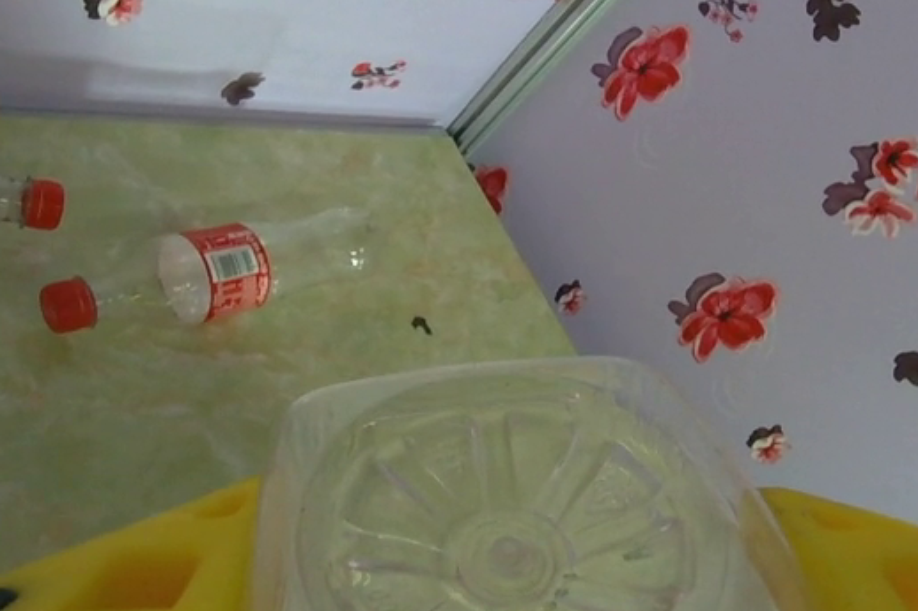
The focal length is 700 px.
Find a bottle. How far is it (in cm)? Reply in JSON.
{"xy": [197, 275], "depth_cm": 43.9}
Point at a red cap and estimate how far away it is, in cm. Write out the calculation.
Location: (68, 301)
Endpoints: (62, 280), (74, 330)
Apparent size = sqrt((74 - 62)**2 + (330 - 280)**2) = 51 px
Physical size ~ 3.0 cm
Distance = focal length * physical size / apparent size = 700 * 3.0 / 51 = 41.2 cm
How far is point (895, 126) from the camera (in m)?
0.615
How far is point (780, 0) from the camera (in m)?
0.657
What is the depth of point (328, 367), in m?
0.535
